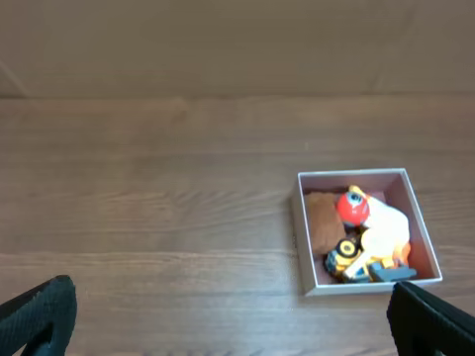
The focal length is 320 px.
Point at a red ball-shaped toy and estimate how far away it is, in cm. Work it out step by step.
Position in the image: (353, 209)
Opposite edges: (340, 197), (364, 221)
Apparent span = √((364 - 340)² + (221 - 197)²) = 34 px
Actual span ≈ 5.6 cm
Distance = focal length · actual span / apparent span = 320 · 5.6 / 34 = 52.7 cm
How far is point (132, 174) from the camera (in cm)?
65.7
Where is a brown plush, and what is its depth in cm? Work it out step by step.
Position in the image: (327, 231)
Opposite edges: (321, 193), (329, 250)
Apparent span = √((329 - 321)² + (250 - 193)²) = 58 px
Actual span ≈ 9.7 cm
Distance = focal length · actual span / apparent span = 320 · 9.7 / 58 = 53.5 cm
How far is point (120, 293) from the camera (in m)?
0.547
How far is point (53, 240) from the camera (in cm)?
59.0
